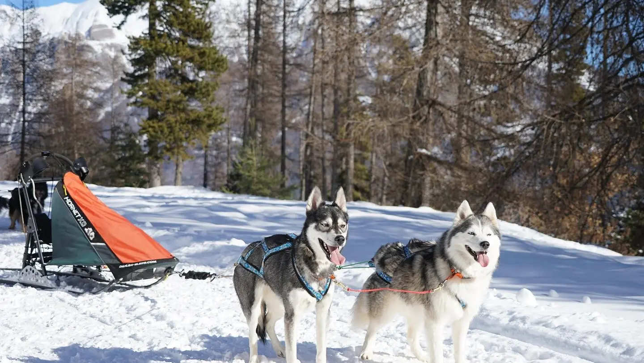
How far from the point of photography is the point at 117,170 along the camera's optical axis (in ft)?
95.8

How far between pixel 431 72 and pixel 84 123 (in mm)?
28588

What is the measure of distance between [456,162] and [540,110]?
3062mm

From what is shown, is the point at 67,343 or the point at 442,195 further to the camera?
the point at 442,195

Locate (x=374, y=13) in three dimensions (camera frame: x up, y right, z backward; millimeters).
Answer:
(5630, 1751, -16391)

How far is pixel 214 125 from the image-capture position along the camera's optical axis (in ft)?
92.2

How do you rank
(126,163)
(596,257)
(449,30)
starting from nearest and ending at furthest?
1. (596,257)
2. (449,30)
3. (126,163)

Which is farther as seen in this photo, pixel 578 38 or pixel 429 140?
pixel 429 140

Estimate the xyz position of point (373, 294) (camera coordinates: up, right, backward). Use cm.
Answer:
(-99, 46, -431)

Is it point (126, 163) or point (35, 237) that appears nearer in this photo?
point (35, 237)

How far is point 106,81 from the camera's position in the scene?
49.8 m

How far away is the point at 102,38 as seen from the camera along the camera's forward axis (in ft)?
213

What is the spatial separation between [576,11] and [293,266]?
9.39 m

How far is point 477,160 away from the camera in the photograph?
14570mm

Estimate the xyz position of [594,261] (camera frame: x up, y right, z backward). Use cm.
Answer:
(-140, 478, -855)

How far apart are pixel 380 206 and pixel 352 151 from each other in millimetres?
8603

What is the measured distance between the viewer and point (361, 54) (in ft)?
54.4

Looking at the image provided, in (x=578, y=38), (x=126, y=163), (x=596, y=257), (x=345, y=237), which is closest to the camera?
(x=345, y=237)

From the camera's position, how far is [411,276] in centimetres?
412

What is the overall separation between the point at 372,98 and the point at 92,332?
683 inches

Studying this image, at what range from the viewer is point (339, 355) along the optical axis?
174 inches

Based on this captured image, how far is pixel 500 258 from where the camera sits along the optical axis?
27.6 ft

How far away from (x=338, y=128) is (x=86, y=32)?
56.2 m
